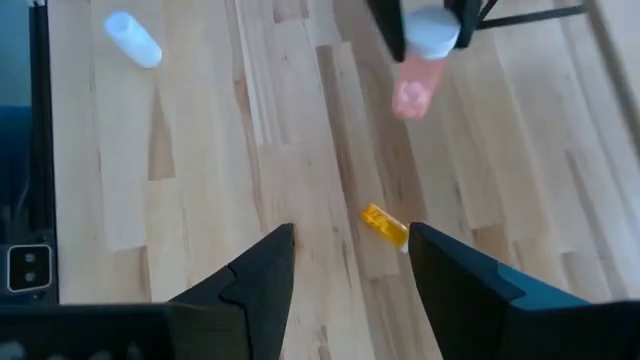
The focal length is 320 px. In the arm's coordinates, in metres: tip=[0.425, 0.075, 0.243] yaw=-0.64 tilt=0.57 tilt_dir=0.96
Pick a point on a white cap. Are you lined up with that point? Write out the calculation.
White cap: pixel (125, 30)
Where the gripper would land: (339, 245)
Offset right in the picture: about -0.218 m
Offset up in the picture: about 0.211 m
Picture right, in the arm's axes = (cos(yaw), sin(yaw)) = (cos(-0.64), sin(-0.64)) = (0.802, -0.597)
Picture up, in the arm's axes = (-sin(yaw), cos(yaw)) = (0.597, 0.802)
Move = offset right * picture right + offset up * picture up = -0.218 * (0.802, -0.597) + 0.211 * (0.597, 0.802) = (-0.049, 0.299) m
Goal = tip + move = (0.425, 0.075) + (-0.049, 0.299) = (0.376, 0.374) m
Length of the move = sqrt((-0.049)^2 + 0.299^2) = 0.303 m
Lined up (within 0.02 m)? 0.303 >= 0.02, so no
